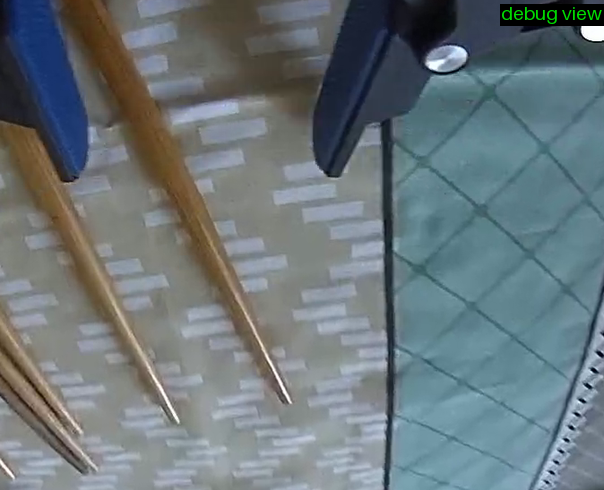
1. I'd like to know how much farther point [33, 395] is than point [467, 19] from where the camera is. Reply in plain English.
Roughly 3.9in.
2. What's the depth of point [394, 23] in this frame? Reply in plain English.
2.9in.
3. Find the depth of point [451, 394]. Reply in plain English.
That's 7.8in.
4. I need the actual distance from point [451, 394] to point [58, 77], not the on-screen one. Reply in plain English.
It's about 6.7in.
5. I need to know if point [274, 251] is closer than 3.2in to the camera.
no
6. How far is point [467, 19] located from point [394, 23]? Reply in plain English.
Close to 0.4in.
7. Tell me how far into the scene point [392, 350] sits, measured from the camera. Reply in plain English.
About 7.1in.
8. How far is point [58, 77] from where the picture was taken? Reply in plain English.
Around 3.5in.
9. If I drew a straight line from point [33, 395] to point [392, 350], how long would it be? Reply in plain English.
Roughly 4.9in in a straight line.
